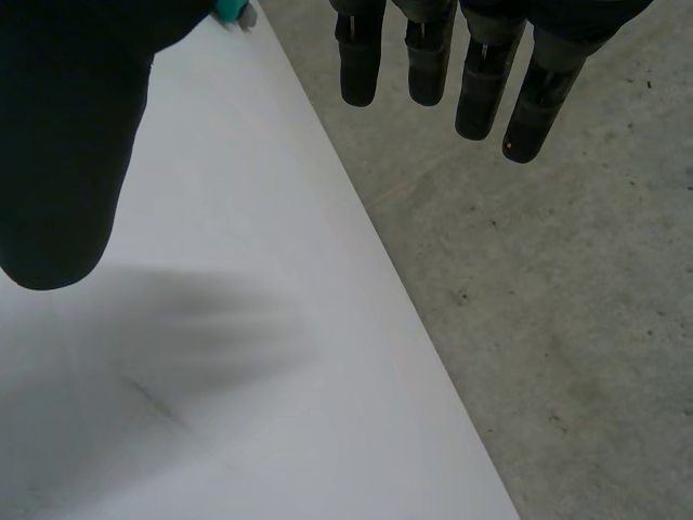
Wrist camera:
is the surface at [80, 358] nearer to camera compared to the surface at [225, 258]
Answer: Yes
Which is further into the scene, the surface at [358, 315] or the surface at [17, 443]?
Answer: The surface at [358, 315].
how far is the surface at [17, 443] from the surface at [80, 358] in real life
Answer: Estimated: 4.2 cm.
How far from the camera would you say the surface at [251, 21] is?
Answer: That's 69.4 cm.
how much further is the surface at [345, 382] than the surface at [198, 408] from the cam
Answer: Something like 14.1 cm.
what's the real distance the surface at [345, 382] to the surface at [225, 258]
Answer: roughly 15.1 cm
